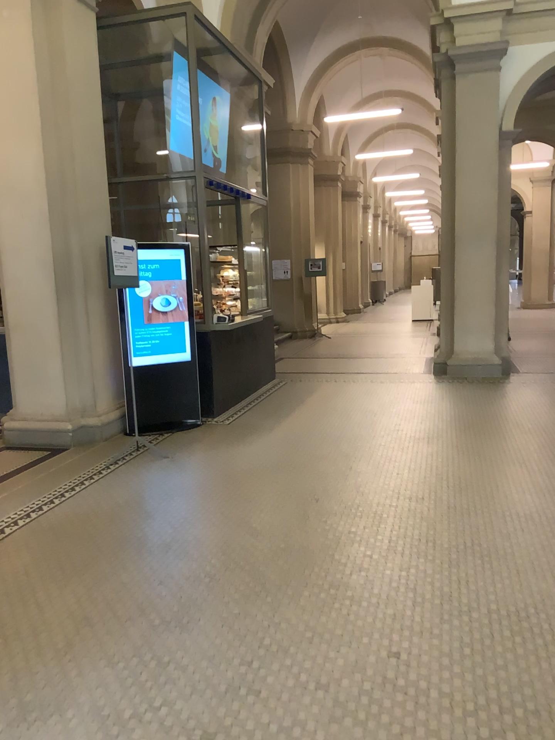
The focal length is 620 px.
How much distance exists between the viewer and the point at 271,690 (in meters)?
2.20

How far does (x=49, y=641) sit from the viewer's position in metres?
2.56

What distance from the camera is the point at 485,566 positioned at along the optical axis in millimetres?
3043

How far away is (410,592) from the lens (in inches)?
111

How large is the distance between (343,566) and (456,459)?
1.86 m

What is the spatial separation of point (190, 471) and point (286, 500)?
0.97 m

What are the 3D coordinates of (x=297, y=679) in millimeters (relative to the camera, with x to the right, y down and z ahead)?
(70, 1144, 2262)

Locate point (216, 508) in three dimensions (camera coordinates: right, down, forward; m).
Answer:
(-0.39, 0.90, 3.92)

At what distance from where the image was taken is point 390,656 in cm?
237

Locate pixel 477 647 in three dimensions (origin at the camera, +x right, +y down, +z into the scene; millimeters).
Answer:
(774, 1091, 2402)

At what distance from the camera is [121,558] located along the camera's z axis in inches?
129

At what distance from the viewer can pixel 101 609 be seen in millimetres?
2771

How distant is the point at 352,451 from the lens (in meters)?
4.98

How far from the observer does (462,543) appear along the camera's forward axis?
130 inches

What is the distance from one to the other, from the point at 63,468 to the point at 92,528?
52.9 inches

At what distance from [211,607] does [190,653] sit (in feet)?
1.12

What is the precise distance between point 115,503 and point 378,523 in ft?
5.67
